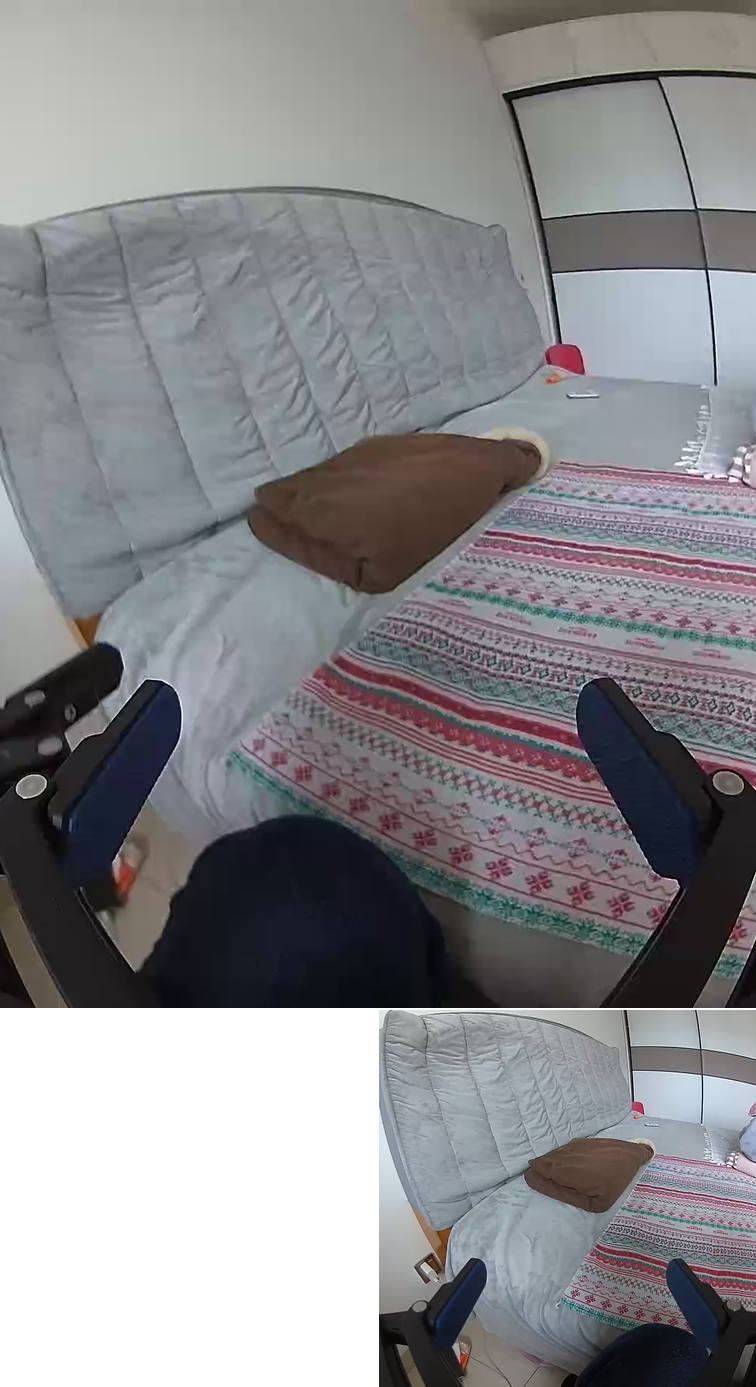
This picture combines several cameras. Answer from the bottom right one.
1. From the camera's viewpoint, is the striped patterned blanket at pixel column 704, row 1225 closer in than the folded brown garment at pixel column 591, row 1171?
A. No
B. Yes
B. Yes
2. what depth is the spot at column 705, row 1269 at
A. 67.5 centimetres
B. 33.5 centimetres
B. 33.5 centimetres
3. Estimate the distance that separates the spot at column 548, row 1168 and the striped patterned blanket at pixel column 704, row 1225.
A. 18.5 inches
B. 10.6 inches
A. 18.5 inches
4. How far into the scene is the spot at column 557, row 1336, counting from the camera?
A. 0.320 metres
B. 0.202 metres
A. 0.320 metres
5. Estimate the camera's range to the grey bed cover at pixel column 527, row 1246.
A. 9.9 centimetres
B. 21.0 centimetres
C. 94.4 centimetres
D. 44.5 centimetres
D. 44.5 centimetres
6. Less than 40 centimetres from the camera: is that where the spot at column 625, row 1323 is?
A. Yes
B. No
A. Yes
